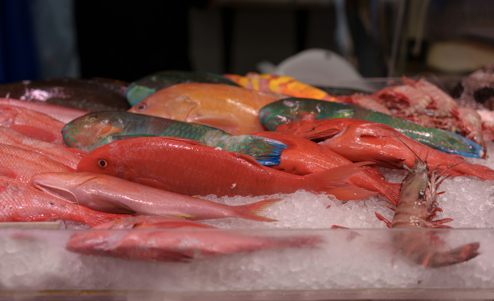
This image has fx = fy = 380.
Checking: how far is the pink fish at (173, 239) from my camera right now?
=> 376 mm
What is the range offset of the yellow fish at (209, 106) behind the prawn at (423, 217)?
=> 199 mm
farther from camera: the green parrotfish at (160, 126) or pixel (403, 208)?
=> the green parrotfish at (160, 126)
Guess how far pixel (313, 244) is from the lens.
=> 382 mm
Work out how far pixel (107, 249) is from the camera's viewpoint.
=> 379 mm
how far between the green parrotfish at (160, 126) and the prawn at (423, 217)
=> 351 mm
